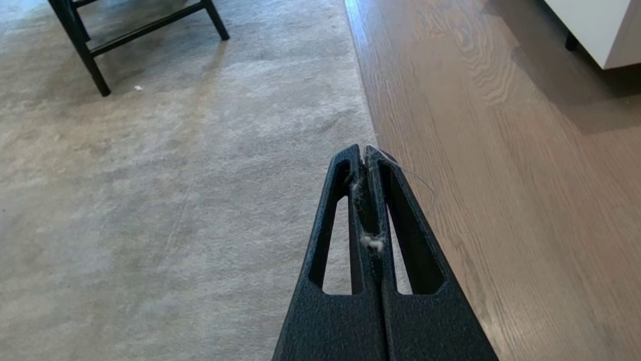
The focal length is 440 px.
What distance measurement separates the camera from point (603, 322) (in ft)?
2.22

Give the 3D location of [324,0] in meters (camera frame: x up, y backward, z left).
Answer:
(0.596, -1.433, -0.010)

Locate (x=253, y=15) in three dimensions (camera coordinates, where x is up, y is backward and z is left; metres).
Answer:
(0.555, -1.454, 0.227)

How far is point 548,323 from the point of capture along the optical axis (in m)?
0.69

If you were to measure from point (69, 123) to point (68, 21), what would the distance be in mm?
283

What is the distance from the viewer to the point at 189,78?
1.28m

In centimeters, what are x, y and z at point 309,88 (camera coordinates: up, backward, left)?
(24.5, -115.7, 3.2)

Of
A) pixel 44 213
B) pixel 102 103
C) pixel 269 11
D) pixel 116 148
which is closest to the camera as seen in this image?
pixel 44 213

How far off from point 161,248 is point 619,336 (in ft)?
2.78

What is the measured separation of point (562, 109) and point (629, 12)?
0.24 m

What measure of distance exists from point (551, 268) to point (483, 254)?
0.11 metres

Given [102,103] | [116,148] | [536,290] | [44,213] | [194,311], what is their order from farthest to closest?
[102,103] > [116,148] > [44,213] > [194,311] > [536,290]

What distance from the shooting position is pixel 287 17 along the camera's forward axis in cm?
140.6

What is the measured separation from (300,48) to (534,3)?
692 mm

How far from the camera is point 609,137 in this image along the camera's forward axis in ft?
2.95

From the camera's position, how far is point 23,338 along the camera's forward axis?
0.83 meters

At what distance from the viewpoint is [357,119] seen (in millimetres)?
1054

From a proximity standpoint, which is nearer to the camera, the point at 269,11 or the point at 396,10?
the point at 396,10

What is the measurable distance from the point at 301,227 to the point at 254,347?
251mm

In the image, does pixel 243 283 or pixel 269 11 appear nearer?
pixel 243 283

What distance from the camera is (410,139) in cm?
98.8

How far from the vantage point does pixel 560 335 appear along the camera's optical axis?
0.68m
